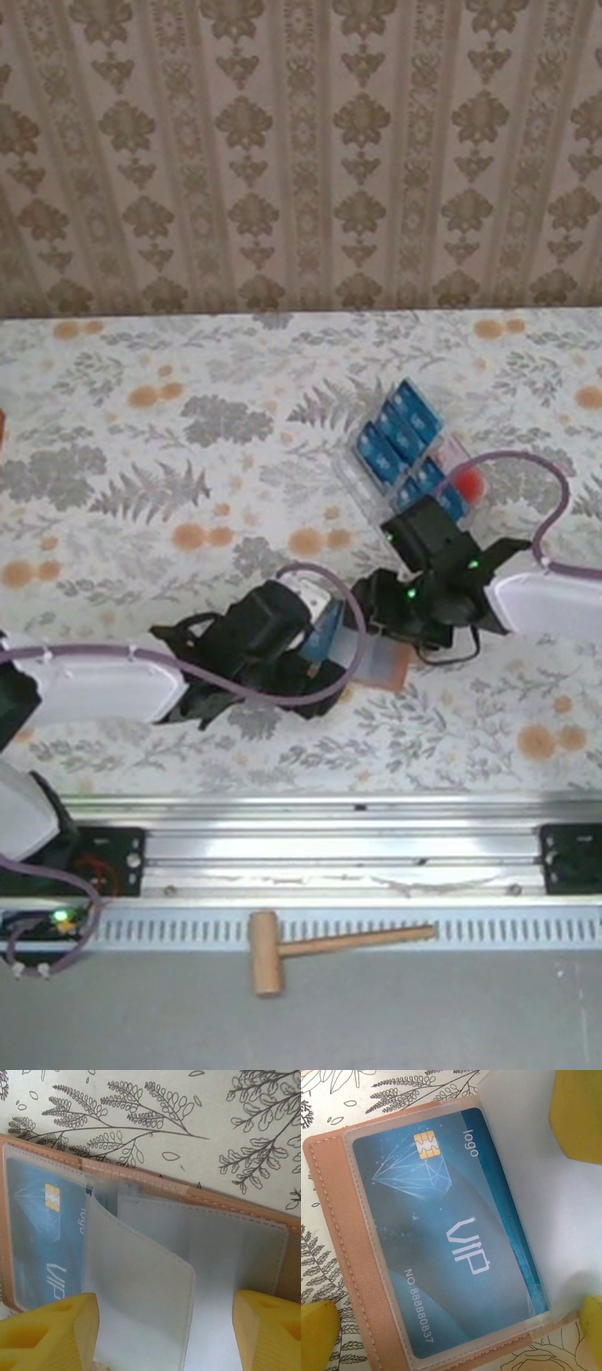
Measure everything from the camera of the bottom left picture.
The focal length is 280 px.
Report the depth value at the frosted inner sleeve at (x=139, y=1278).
~9.9cm
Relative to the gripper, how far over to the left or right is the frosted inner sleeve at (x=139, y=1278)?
left 0.9cm
